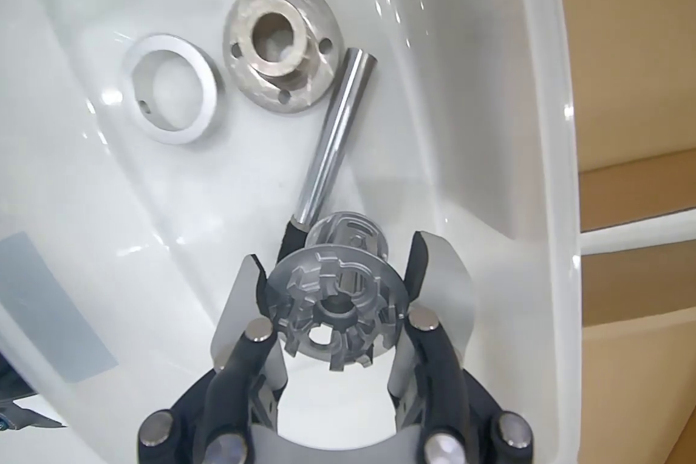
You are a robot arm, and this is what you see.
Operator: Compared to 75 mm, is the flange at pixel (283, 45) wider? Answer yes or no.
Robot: no
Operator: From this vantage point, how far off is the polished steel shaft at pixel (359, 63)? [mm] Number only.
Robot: 144
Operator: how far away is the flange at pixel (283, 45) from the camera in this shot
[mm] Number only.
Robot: 143
